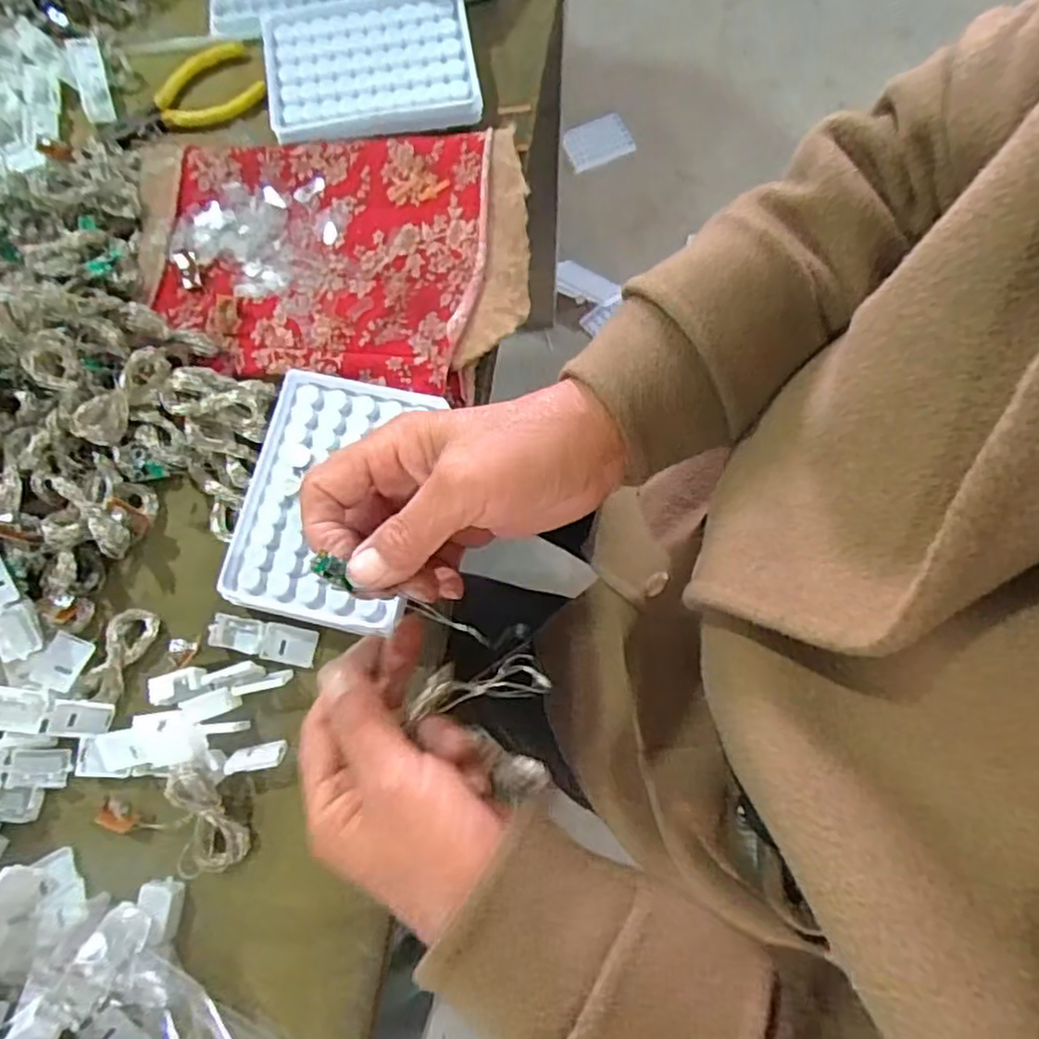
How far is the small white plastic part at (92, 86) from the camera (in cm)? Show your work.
Endpoints: (78, 38), (98, 125)
Physical size ≈ 5.9 cm
Size in pixels = √((98 − 78)² + (125 − 38)²) = 89 px
Focal length ≈ 680 px
Distance = focal length × physical size ÷ size in pixels = 680 × 5.9 ÷ 89 = 45.1 cm
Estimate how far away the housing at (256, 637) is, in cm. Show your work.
Endpoints: (207, 629), (316, 651)
Physical size ≈ 5.9 cm
Size in pixels = √((316 − 207)² + (651 − 629)²) = 111 px
Distance = focal length × physical size ÷ size in pixels = 680 × 5.9 ÷ 111 = 36.1 cm
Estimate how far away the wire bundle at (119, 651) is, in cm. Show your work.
Endpoints: (142, 609), (98, 702)
Physical size ≈ 5.5 cm
Size in pixels = √((142 − 98)² + (702 − 609)²) = 103 px
Distance = focal length × physical size ÷ size in pixels = 680 × 5.5 ÷ 103 = 36.3 cm
